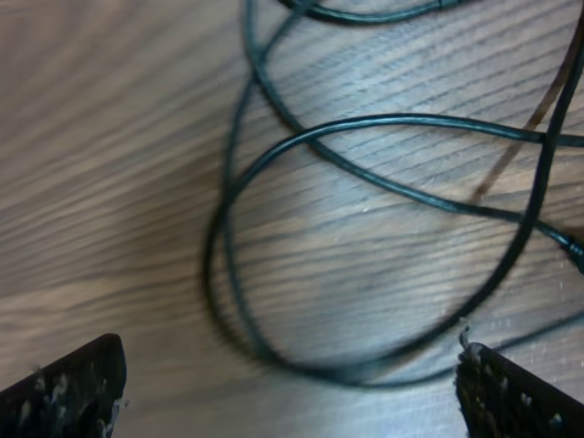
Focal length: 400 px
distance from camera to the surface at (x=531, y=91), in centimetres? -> It's 18 cm away.
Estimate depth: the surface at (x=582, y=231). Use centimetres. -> About 19 cm from the camera.
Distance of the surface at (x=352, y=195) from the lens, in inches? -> The camera is 7 in from the surface at (x=352, y=195).
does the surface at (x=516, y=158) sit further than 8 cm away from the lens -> Yes
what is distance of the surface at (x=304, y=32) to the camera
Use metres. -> It's 0.18 m away.
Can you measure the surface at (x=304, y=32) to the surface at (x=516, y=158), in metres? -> My estimate is 0.11 m.
